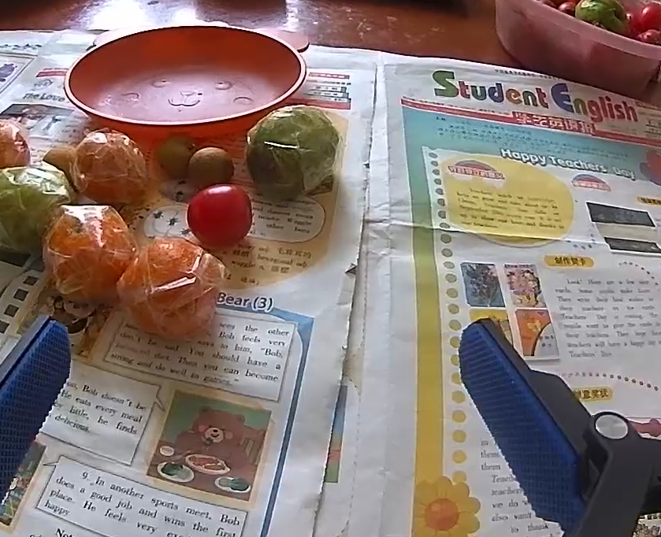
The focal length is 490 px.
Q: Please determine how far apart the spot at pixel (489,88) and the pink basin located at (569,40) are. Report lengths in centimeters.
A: 8.3
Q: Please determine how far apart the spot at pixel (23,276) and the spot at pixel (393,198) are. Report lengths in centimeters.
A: 19.4
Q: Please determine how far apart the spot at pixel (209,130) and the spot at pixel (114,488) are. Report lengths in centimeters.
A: 18.6
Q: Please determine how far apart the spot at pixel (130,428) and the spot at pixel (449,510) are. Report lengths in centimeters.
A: 12.1
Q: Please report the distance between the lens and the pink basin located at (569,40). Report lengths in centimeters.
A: 31.9
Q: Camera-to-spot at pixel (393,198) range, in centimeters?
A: 25.7
